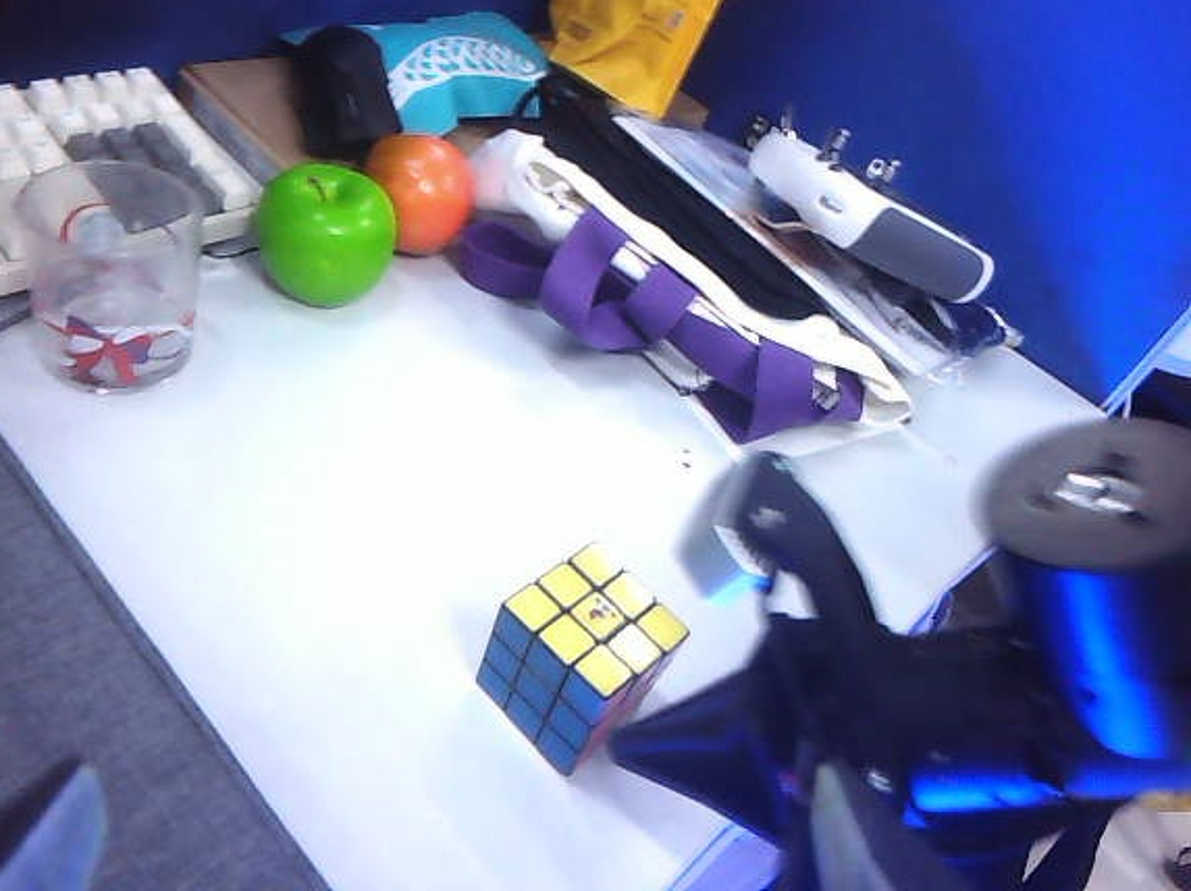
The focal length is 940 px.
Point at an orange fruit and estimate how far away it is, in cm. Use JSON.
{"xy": [418, 192], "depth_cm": 58.1}
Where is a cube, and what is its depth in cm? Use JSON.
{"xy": [578, 653], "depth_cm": 36.0}
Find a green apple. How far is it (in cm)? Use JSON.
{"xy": [323, 233], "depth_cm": 52.2}
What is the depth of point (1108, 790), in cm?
26.8
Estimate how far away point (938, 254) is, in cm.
63.9
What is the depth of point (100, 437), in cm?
45.2
